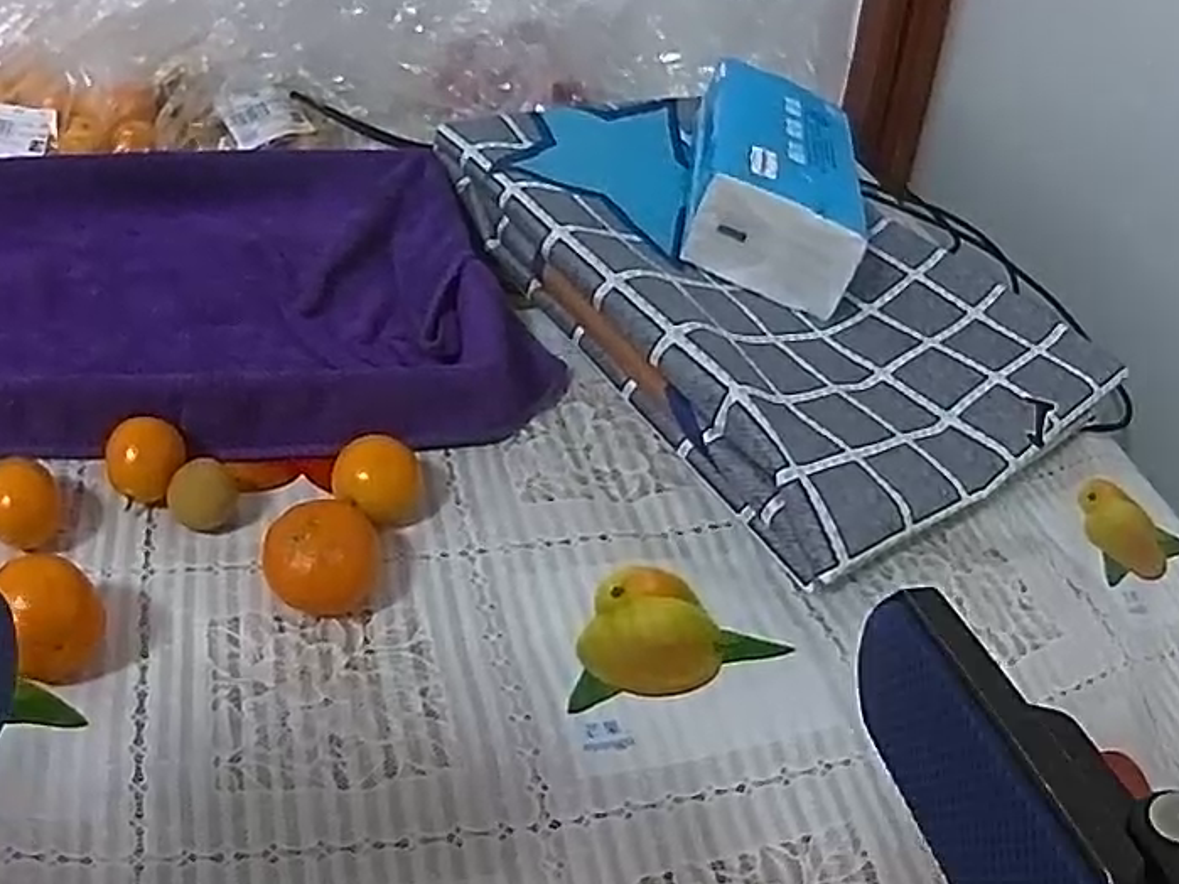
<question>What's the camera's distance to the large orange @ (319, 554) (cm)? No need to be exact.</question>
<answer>35 centimetres</answer>
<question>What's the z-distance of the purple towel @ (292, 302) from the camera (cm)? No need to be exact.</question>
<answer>50 centimetres</answer>
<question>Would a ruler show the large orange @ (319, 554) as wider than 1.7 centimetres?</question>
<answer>Yes</answer>
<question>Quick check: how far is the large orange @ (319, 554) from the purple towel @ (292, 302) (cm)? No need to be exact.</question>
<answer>18 centimetres</answer>
